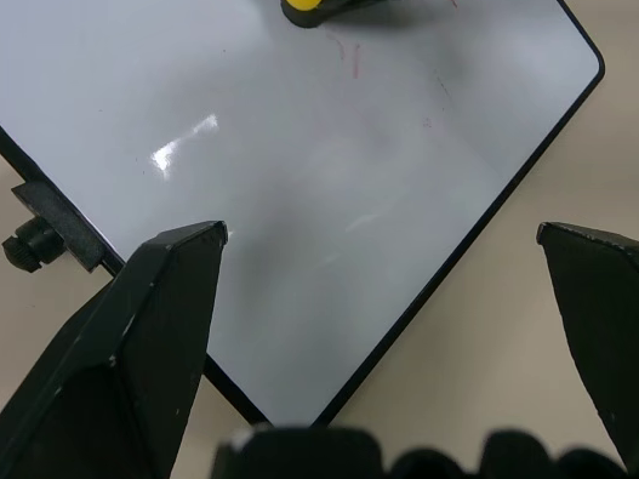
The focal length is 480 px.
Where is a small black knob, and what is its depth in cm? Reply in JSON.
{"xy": [36, 244], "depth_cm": 13.0}
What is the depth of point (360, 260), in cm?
17.7
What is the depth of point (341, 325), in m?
0.17
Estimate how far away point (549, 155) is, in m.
0.23
